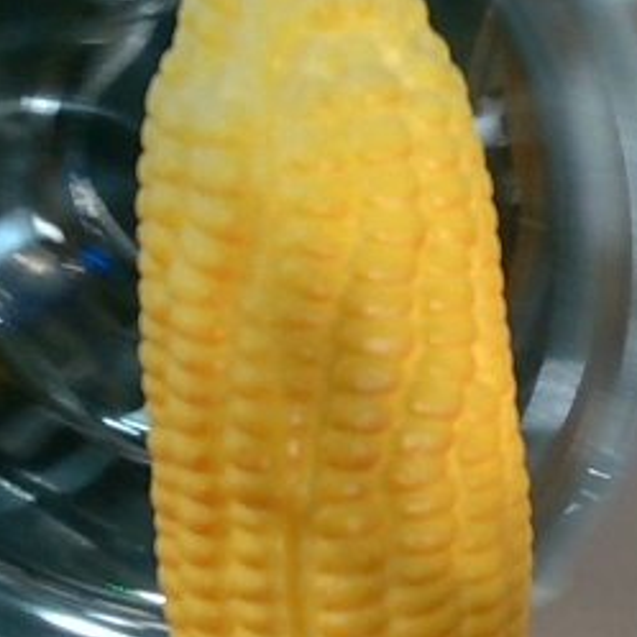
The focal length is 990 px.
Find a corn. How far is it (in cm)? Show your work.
Location: (326, 397)
Edge pixels: (142, 355), (507, 324)
Span in pixels = sqrt((507 - 142)^2 + (355 - 324)^2) = 366 px
Real span ≈ 4.2 cm
Depth = focal length * real span / span in pixels = 990 * 4.2 / 366 = 11.4 cm
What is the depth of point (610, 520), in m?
0.360
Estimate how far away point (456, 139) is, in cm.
11.0
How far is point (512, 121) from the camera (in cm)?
25.7
